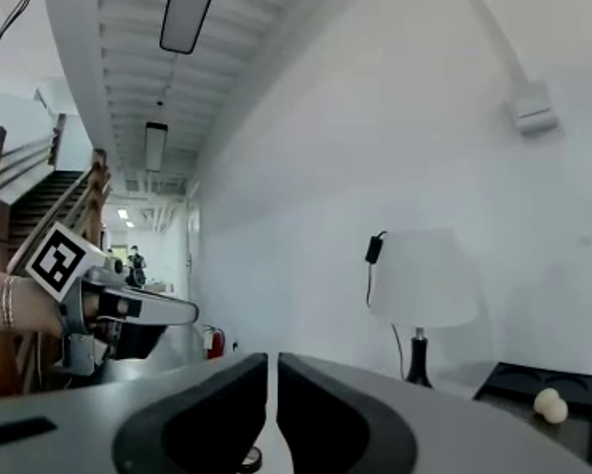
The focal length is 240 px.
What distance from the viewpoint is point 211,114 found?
243.5cm

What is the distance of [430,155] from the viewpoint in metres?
0.576

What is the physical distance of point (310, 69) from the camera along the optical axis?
1017 millimetres

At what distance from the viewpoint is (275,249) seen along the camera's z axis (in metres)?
1.257

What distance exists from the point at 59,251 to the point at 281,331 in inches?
43.95

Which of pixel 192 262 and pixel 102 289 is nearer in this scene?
pixel 102 289

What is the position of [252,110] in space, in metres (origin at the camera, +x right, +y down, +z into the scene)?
(-0.302, -0.922, 1.603)

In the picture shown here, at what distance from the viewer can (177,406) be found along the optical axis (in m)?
0.059

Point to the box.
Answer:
(538, 393)

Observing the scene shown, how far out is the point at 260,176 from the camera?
56.93 inches

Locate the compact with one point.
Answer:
(249, 460)

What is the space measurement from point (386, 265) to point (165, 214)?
5.260 meters

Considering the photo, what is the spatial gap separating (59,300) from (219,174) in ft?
7.427

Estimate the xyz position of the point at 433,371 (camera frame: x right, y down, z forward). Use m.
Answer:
(0.361, 0.344, 0.536)

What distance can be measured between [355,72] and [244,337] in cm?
165.1

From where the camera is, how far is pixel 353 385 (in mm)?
78

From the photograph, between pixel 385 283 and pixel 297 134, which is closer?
pixel 385 283

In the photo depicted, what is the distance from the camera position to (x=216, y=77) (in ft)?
6.079

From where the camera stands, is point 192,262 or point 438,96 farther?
point 192,262
